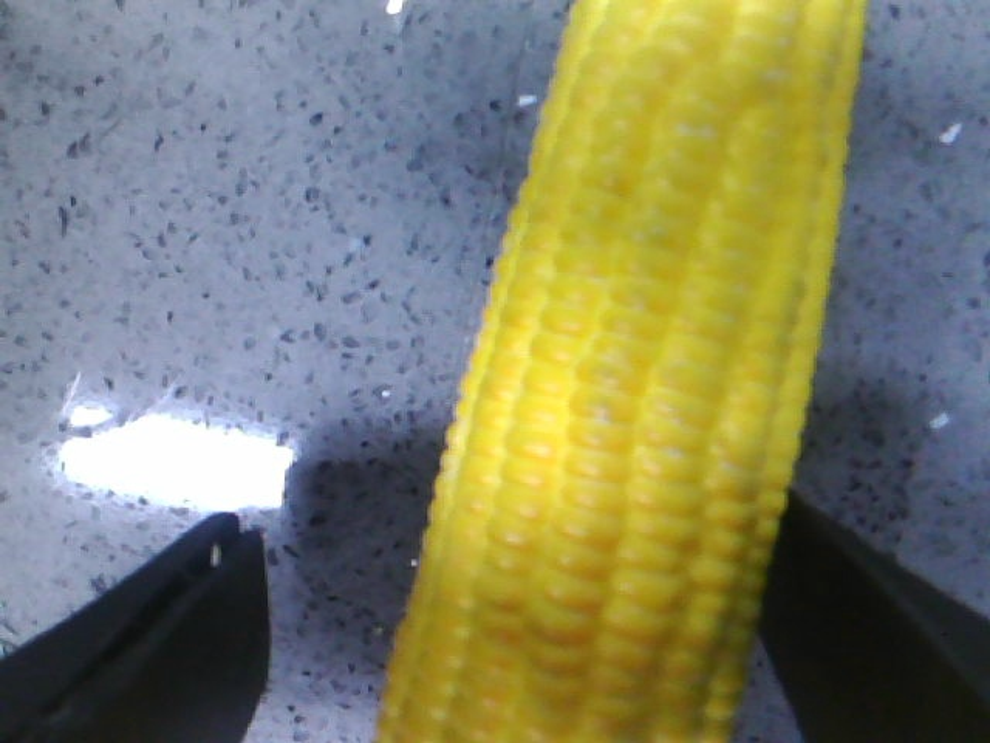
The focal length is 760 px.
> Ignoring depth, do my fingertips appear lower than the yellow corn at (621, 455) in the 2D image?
yes
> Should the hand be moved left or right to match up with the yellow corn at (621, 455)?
right
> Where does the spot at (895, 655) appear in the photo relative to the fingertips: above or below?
below
